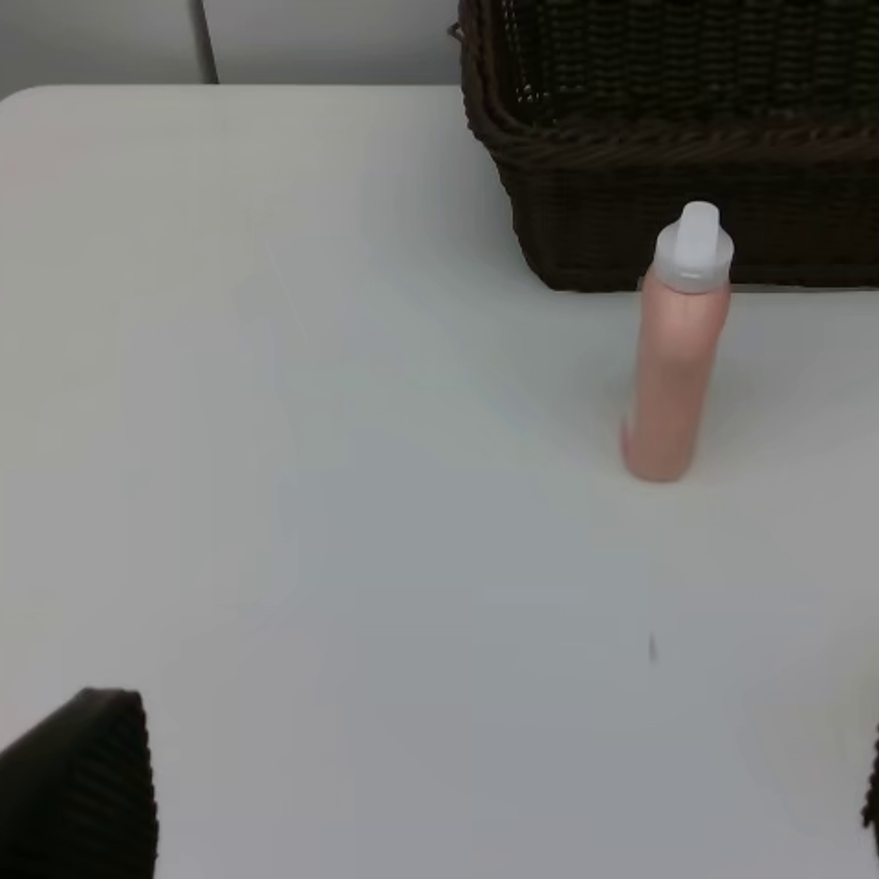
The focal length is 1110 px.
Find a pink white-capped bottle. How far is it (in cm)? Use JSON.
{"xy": [678, 350], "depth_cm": 40.8}
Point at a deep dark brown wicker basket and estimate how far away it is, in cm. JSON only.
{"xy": [766, 204], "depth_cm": 49.0}
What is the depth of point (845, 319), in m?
0.53
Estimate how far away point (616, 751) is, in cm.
38.7
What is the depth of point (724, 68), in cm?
61.1
